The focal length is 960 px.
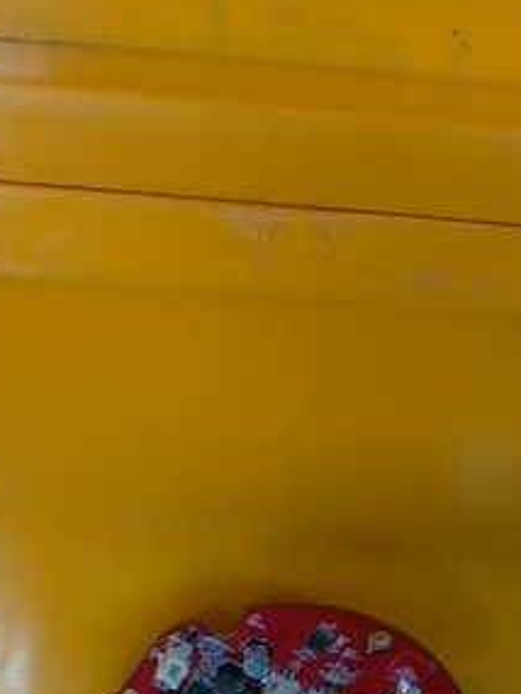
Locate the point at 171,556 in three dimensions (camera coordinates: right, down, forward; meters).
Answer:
(-0.023, 0.053, 0.243)

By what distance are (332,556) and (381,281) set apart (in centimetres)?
11.1

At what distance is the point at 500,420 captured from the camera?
0.787 feet

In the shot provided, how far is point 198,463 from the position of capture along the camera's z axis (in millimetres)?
235

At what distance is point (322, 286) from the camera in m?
0.157

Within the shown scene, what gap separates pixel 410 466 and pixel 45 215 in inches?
5.00

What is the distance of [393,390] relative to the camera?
234 millimetres

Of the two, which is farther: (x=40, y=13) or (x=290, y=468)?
(x=290, y=468)

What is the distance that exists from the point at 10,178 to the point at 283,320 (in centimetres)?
9.2

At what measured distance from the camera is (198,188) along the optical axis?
0.150 meters

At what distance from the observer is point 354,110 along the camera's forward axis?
6.06 inches

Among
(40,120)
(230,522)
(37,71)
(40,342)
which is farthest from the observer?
(230,522)

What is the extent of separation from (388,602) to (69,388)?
3.96 inches

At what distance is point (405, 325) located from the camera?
0.229 meters

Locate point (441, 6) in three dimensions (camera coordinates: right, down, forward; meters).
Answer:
(0.039, -0.073, 0.206)

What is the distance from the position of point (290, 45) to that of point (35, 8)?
5.5cm

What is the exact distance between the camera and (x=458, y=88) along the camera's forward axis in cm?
21.1

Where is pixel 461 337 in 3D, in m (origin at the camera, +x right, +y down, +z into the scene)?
(0.047, -0.002, 0.231)

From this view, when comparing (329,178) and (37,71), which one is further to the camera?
(37,71)

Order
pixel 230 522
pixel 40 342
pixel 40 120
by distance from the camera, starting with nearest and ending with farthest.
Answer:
pixel 40 120, pixel 40 342, pixel 230 522

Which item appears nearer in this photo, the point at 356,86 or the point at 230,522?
the point at 356,86

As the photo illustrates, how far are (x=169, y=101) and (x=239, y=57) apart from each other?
64 mm

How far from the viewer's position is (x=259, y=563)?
0.808 feet
